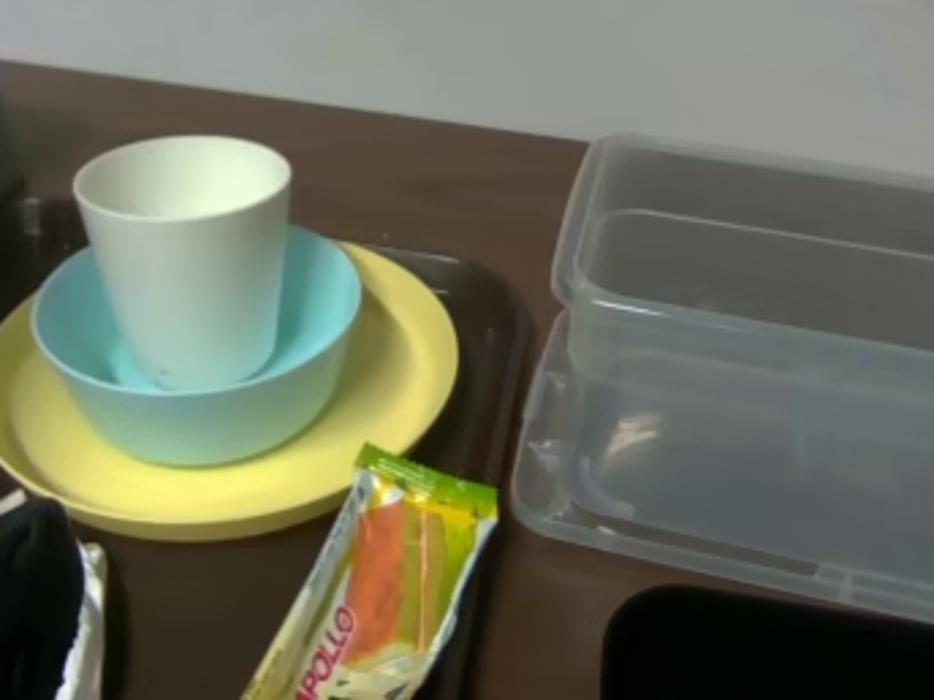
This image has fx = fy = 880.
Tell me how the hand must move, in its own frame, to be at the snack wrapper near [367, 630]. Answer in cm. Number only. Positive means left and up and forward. (3.7, -13.3, 11.3)
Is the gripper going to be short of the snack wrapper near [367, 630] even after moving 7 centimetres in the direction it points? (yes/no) yes
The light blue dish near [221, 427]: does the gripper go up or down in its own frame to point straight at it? down
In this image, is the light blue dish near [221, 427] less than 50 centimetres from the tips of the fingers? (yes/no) yes
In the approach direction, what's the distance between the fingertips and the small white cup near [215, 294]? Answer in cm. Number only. 19.6
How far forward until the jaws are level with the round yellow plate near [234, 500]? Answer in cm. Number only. 17.0
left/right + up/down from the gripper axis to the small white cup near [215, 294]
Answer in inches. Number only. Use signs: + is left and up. (3.8, -2.7)
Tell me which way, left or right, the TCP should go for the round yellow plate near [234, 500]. left
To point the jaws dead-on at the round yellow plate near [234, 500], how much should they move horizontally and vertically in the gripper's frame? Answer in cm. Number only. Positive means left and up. (9.1, -13.5)
